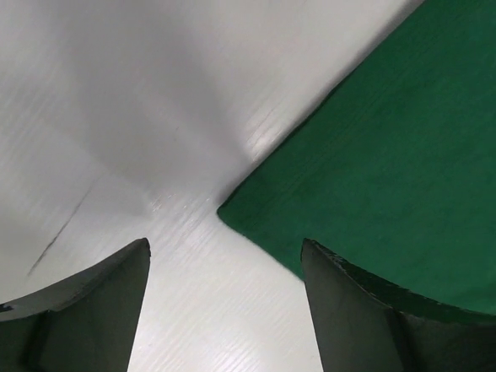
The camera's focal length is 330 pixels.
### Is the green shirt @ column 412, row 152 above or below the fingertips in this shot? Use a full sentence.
In the shot, the green shirt @ column 412, row 152 is above the fingertips.

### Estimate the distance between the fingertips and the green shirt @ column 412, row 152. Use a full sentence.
The green shirt @ column 412, row 152 lies roughly 11.0 centimeters from the fingertips.

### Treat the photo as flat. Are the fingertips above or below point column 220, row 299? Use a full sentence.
In the photo, the fingertips are above point column 220, row 299.

